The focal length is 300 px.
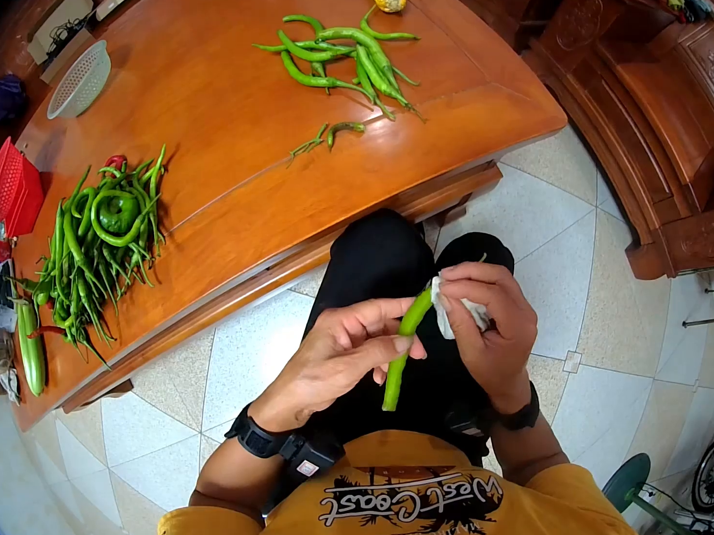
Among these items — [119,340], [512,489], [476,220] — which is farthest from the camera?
[476,220]

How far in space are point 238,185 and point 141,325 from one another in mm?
201

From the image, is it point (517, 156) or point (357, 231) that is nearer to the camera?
point (357, 231)

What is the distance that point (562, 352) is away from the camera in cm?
78.1

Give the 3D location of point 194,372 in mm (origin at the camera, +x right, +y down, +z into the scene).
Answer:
(-527, 330, 812)

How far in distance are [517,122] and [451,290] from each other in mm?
230

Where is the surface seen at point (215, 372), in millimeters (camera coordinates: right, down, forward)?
(-444, 318, 810)

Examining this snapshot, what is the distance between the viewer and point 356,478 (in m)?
0.23

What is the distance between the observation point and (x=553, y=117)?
28.0 cm

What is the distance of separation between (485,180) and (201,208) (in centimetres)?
46.8

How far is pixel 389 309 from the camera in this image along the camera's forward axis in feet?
0.78

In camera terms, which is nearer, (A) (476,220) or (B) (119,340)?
(B) (119,340)

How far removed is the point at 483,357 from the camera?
20.9 centimetres

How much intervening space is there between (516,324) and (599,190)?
42.98 inches

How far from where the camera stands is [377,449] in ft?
1.01

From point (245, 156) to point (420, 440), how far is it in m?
0.40

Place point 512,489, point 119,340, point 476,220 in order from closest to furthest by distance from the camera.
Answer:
1. point 512,489
2. point 119,340
3. point 476,220

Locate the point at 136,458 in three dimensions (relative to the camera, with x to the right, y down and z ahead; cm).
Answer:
(-91.4, 74.8, 76.6)

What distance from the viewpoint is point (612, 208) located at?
83.9 cm

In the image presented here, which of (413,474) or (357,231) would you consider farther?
(357,231)

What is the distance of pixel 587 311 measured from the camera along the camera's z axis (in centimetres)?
79.4

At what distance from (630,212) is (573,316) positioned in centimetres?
46.4

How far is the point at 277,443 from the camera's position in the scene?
0.22 metres
